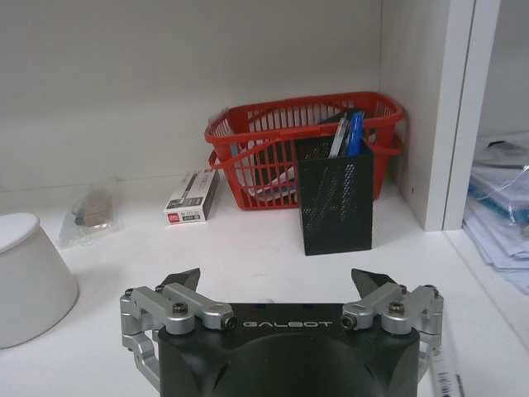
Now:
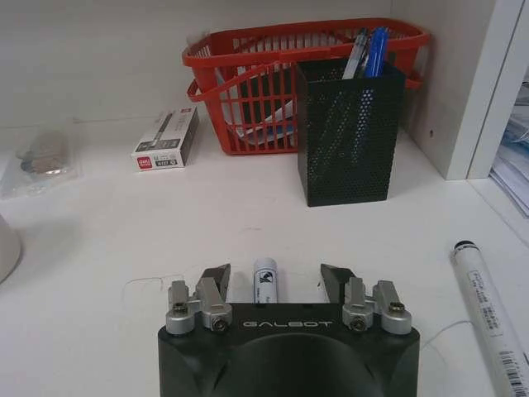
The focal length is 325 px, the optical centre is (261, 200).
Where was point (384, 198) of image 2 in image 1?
[370, 247]
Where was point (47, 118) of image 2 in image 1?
[93, 178]
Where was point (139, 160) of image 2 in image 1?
[169, 215]
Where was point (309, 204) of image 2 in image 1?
[307, 253]
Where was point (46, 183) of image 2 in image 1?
[95, 235]
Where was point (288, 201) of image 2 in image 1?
[290, 250]
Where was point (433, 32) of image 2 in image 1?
[407, 109]
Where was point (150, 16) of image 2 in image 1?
[180, 96]
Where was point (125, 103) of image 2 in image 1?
[158, 164]
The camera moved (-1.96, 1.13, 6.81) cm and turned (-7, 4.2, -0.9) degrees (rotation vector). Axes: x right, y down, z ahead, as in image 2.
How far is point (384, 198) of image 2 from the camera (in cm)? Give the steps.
In image 1: (370, 247)
Lens distortion: small
Corrected for the turn = (370, 247) rotated by (7, -4.2, 0.9) degrees = (343, 208)
Shift in x = 343 − 384 = -41 px
Pixels from centre = 343 − 261 = 82 px
Depth = (focal length × move right − pixels from centre × move ahead) ÷ shift = (325 × (-1.96) − 82 × 6.81) ÷ (-41) = (-637 − 558.42) ÷ (-41) = -1195.42 ÷ (-41) = 29.2 cm
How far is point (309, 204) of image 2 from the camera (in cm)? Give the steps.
In image 1: (307, 253)
Lens distortion: small
Corrected for the turn = (307, 253) rotated by (7, -4.2, 0.9) degrees = (282, 213)
Shift in x = 282 − 309 = -27 px
Pixels from centre = 282 − 261 = 21 px
Depth = (focal length × move right − pixels from centre × move ahead) ÷ shift = (325 × (-1.96) − 21 × 6.81) ÷ (-27) = (-637 − 143.01) ÷ (-27) = -780.01 ÷ (-27) = 28.9 cm
